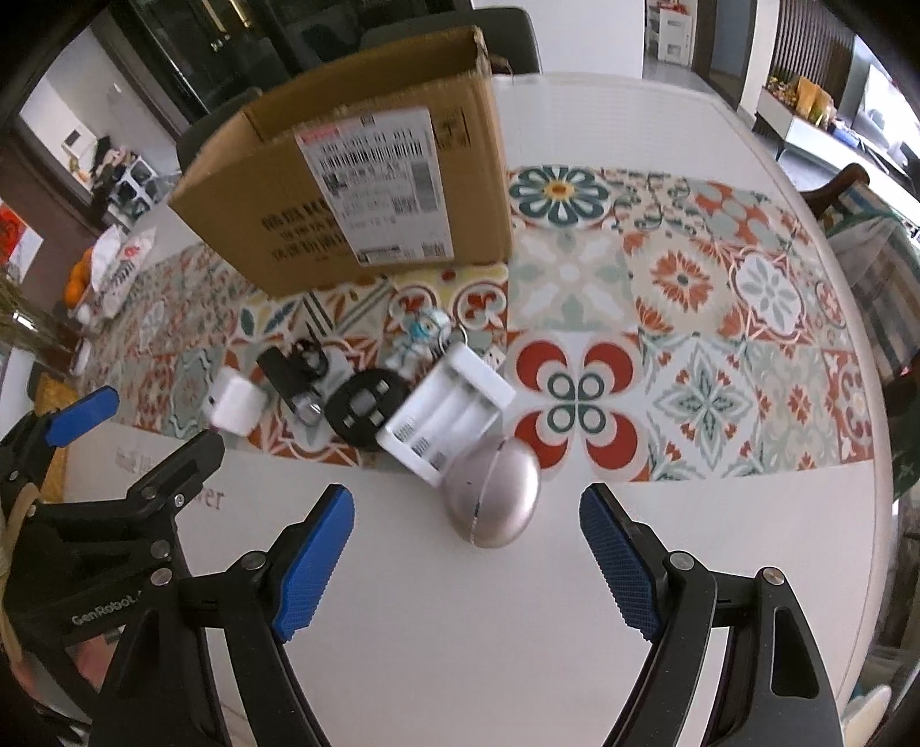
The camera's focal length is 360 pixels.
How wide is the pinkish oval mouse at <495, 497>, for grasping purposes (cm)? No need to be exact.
roughly 6 centimeters
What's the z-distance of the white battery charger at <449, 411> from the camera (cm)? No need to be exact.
roughly 21 centimeters
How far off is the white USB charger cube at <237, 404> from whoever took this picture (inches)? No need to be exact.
roughly 9 inches
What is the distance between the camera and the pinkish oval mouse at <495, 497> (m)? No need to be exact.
roughly 0.18 meters
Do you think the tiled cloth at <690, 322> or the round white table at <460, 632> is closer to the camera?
the round white table
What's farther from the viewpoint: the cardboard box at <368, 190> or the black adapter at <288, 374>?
the black adapter
